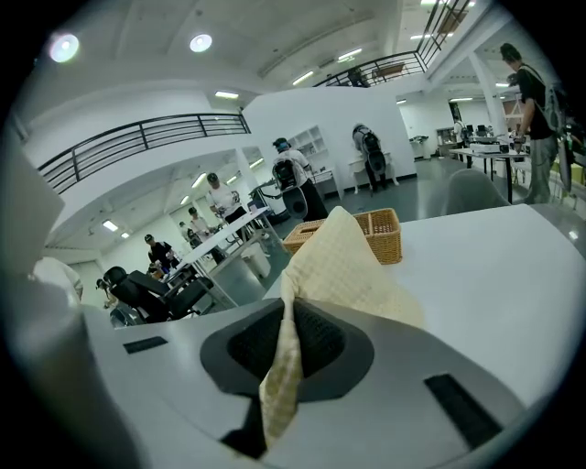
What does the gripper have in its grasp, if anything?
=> A pale yellow cloth
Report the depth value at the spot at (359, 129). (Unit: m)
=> around 2.44 metres
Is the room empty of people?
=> No, several people are there
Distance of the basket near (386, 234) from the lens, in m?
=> around 0.26 metres
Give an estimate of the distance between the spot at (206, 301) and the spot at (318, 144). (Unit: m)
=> around 4.05 metres
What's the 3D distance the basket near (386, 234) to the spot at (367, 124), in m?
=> around 3.64 metres
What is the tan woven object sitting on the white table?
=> A wicker basket
